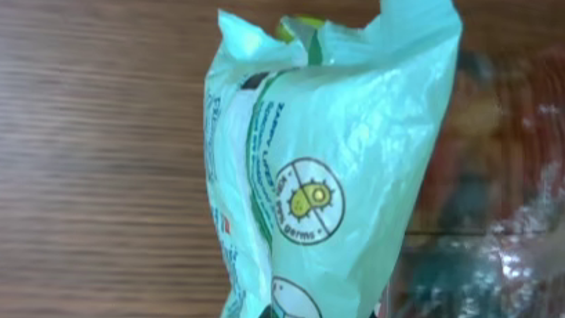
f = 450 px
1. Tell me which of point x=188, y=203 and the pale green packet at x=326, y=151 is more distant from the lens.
point x=188, y=203
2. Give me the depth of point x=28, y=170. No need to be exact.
~15 cm
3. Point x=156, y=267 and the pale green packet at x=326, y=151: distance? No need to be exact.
~10 cm
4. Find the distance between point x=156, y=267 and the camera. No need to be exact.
~15 cm
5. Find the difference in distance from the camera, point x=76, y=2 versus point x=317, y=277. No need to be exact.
~8 cm
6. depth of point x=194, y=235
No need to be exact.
~15 cm
